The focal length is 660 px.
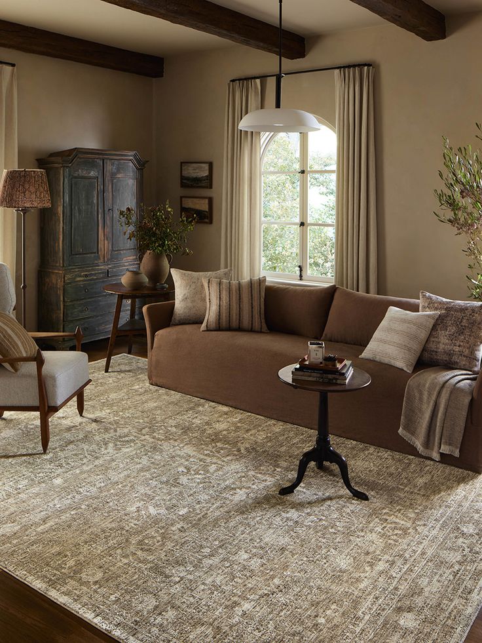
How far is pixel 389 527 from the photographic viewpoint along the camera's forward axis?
304cm

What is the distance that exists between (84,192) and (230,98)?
1.75 m

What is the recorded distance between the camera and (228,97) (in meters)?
6.62

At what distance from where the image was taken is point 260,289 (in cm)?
509

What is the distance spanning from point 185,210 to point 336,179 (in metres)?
1.90

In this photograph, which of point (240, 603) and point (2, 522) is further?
point (2, 522)

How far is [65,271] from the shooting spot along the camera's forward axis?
6.13 metres

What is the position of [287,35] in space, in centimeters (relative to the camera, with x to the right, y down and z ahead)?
(41, -252, 581)

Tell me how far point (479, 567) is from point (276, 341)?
7.44ft

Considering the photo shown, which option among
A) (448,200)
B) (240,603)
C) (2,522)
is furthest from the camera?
(448,200)

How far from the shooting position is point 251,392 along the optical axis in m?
4.58

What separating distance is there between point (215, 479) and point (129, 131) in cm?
478

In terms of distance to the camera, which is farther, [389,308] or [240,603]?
[389,308]

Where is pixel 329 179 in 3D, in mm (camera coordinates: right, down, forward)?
(852, -1365, 6328)

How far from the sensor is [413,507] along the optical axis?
10.6ft

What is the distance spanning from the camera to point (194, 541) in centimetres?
290

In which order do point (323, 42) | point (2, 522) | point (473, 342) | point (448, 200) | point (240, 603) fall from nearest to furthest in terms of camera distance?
point (240, 603), point (2, 522), point (473, 342), point (448, 200), point (323, 42)

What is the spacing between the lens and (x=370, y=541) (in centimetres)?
292

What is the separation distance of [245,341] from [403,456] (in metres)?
1.39

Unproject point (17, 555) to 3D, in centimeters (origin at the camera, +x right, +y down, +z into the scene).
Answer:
(-94, 99, 278)

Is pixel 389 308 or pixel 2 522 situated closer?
pixel 2 522

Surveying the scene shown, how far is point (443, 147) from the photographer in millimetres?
5449

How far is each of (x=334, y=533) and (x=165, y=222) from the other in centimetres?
340
